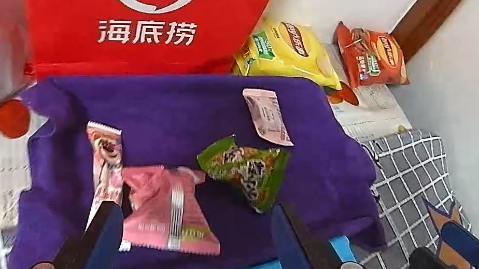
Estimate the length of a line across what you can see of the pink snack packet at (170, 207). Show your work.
Real size: about 6.5 cm
Opposite edges: (170, 168), (171, 249)
Size in the image = sqrt((171 - 170)^2 + (249 - 168)^2) = 81 px
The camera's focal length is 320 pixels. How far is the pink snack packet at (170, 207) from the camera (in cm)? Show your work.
Distance from the camera = focal length * real size / size in the image = 320 * 6.5 / 81 = 25.7 cm
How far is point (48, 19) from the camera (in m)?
0.247
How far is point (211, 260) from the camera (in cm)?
23.7
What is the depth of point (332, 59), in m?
0.543
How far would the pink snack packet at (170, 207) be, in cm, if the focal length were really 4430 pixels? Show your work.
Distance from the camera = focal length * real size / size in the image = 4430 * 6.5 / 81 = 355.5 cm
